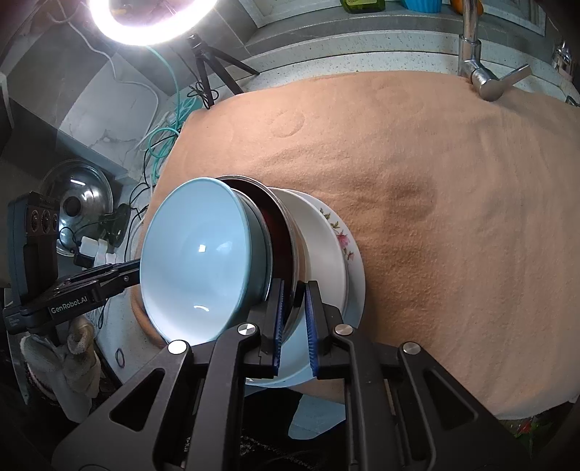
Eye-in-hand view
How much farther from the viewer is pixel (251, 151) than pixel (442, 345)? 16.0 centimetres
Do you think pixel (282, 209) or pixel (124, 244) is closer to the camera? pixel (282, 209)
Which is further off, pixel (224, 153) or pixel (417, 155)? pixel (224, 153)
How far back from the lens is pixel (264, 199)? 13.9 centimetres
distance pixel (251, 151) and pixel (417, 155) 22.1 centimetres
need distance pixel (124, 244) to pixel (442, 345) 67.3 centimetres
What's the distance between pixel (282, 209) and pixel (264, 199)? 1.6 centimetres
